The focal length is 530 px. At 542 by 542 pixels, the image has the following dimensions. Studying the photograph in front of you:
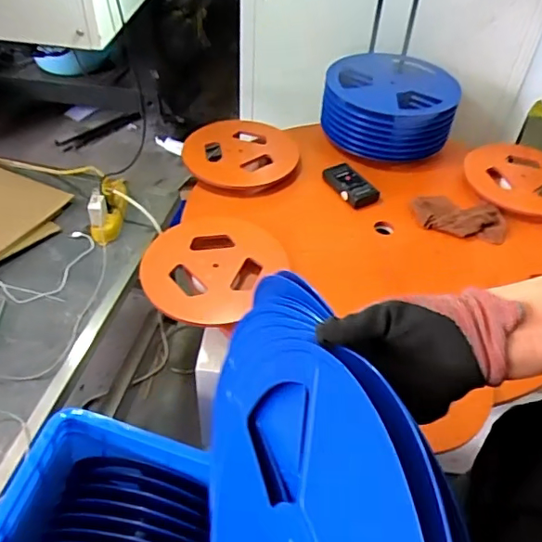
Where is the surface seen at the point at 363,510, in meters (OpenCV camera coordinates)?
(0.052, 0.134, 0.298)

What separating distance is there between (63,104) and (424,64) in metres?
1.625

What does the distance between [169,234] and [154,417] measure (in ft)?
1.872

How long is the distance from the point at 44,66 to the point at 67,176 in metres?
1.137

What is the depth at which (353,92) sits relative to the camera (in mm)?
1247

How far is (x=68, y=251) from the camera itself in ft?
3.753

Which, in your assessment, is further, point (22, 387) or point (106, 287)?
point (106, 287)

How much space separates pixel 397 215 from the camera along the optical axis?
1.176 meters

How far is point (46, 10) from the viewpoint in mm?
978

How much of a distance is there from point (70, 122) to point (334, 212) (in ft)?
5.442

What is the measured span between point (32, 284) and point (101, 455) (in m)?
0.391

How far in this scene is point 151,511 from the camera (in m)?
0.816

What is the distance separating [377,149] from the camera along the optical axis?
4.196ft

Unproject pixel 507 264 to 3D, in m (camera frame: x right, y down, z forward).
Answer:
(0.502, -0.015, 1.129)

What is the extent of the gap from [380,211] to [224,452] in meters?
0.792

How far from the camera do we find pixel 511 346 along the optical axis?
1.166 feet

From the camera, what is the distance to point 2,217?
116.5 cm

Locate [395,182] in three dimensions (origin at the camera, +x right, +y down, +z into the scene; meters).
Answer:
(0.305, -0.217, 1.297)

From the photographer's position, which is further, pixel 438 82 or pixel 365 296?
pixel 438 82

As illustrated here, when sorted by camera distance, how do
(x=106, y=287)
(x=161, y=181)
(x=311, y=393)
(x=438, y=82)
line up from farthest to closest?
(x=161, y=181) → (x=438, y=82) → (x=106, y=287) → (x=311, y=393)

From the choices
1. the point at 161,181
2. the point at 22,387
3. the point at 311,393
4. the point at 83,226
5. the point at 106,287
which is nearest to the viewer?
the point at 311,393

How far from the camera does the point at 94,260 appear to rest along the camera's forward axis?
3.719 ft

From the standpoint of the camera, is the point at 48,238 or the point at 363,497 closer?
the point at 363,497
